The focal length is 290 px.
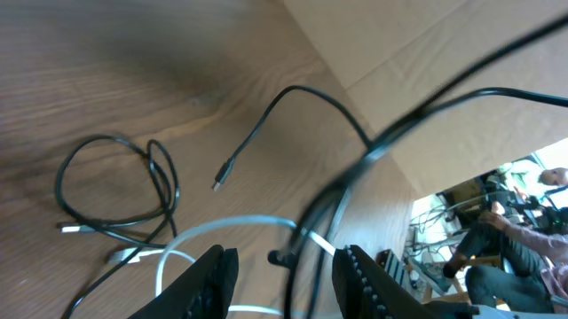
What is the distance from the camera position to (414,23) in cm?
73.2

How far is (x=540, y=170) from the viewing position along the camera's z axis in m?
2.809

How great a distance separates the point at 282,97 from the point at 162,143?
30.9 cm

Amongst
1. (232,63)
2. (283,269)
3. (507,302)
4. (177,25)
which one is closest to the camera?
(283,269)

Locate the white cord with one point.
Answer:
(222, 223)

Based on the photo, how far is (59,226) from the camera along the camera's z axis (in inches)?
10.01

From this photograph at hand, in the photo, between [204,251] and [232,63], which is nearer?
[204,251]

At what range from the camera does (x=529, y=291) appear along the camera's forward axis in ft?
4.259

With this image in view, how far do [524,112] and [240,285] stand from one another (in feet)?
2.571

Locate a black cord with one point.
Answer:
(314, 221)

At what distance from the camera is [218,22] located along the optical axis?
1.873ft

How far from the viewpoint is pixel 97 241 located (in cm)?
26.9

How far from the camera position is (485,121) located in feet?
2.451

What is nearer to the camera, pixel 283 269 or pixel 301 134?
pixel 283 269

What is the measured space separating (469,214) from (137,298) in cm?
371.4

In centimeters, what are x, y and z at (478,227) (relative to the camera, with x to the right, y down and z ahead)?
(108.8, 38.0, 161.5)

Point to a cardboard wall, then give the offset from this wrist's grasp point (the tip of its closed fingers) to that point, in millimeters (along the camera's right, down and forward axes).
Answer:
(426,52), offset (365, -313, 650)

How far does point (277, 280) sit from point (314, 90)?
19.17 inches

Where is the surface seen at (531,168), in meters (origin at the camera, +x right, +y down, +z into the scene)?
(2.487, 0.089, 2.896)

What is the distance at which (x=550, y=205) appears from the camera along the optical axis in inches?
90.16
